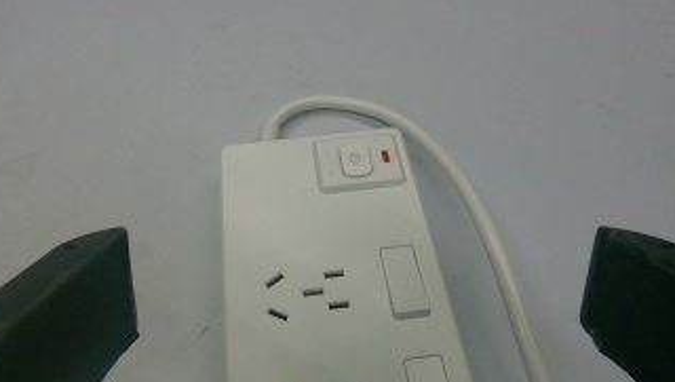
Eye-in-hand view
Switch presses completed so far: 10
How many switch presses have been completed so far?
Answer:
10 switch presses
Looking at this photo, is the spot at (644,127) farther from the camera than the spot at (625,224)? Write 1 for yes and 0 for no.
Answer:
1
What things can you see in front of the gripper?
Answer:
A power strip and its cord on a pale surface
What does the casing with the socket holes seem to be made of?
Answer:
White plastic
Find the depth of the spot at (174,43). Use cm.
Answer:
About 28.3 cm.
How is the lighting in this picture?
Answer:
The lighting is rather dim and flat, with a slightly grainy look.
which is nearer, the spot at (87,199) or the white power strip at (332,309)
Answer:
It looks like the white power strip at (332,309) is nearer.
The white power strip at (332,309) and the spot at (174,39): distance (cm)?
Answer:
roughly 20.6 cm
